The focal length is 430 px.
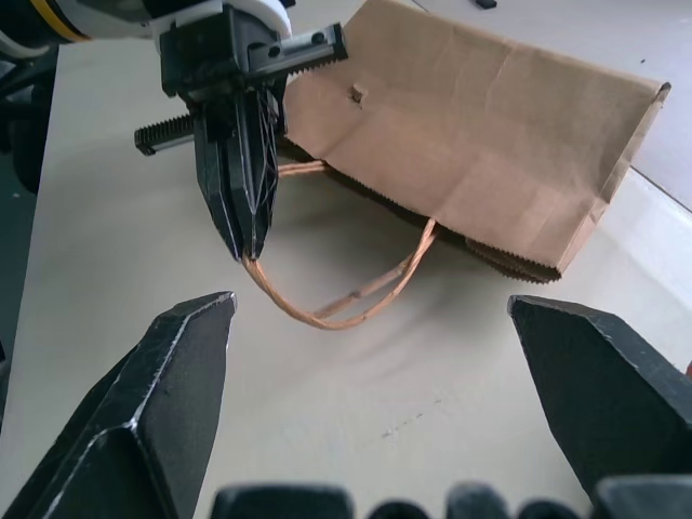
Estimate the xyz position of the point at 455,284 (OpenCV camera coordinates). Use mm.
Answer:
(59, 13, 221)

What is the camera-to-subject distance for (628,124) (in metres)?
0.220

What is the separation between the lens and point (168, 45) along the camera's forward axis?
0.180m

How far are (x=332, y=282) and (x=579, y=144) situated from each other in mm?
152

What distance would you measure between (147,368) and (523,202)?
0.661ft

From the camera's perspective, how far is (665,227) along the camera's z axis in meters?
0.231

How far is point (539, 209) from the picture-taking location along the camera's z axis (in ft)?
0.700

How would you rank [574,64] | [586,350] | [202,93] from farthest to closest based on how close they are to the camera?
[574,64]
[202,93]
[586,350]

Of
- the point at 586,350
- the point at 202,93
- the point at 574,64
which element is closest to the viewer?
the point at 586,350

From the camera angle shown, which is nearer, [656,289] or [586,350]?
[586,350]

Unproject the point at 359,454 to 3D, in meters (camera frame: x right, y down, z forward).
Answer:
(0.008, 0.082, 0.179)

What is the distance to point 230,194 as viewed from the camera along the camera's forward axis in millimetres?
175

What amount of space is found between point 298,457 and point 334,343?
5.4 cm

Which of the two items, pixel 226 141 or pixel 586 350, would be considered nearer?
pixel 586 350

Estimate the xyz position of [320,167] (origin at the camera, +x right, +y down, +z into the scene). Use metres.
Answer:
(-0.013, -0.058, 0.268)

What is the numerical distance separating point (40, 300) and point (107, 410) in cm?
24.0

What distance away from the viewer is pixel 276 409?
7.64 inches

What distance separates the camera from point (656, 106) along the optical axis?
0.218 m

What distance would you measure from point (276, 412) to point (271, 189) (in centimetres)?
10.1

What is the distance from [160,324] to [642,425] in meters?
0.079

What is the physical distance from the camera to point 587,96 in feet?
0.766

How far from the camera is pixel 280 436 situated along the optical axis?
187 millimetres
